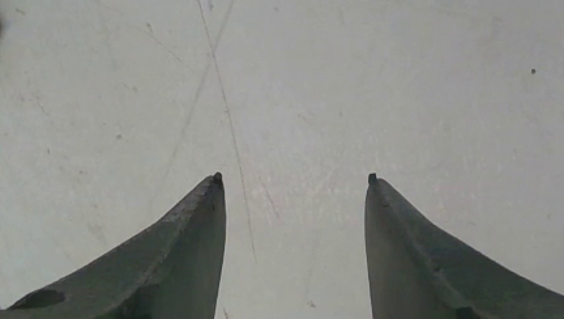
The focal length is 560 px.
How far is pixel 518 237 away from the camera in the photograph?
9.32 inches

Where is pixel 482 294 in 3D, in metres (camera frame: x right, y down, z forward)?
(0.027, 0.018, 0.076)

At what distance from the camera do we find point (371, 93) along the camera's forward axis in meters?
0.242

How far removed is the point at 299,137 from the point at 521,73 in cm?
10.3

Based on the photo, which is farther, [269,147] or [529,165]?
[269,147]

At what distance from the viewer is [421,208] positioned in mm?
252

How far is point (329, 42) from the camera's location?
24.1 cm

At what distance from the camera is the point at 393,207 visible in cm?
11.9

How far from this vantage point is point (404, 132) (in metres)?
0.242

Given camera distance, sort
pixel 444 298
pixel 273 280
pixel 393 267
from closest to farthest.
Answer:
1. pixel 444 298
2. pixel 393 267
3. pixel 273 280

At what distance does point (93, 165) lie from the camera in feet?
1.099

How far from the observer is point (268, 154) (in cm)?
27.8

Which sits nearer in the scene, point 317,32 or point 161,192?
point 317,32

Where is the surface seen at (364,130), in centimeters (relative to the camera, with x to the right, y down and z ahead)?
(3.7, -1.3, 25.0)

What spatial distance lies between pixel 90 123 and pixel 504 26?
228 mm

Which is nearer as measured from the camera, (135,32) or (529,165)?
(529,165)

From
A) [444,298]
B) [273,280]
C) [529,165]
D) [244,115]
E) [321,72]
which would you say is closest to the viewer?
[444,298]

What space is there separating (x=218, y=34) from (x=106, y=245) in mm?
165

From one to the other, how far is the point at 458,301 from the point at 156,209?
0.271 meters

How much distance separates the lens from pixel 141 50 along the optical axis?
11.33 inches

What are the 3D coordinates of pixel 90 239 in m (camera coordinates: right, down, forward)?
(-0.120, 0.050, 0.363)

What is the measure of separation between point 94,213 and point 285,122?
153 millimetres
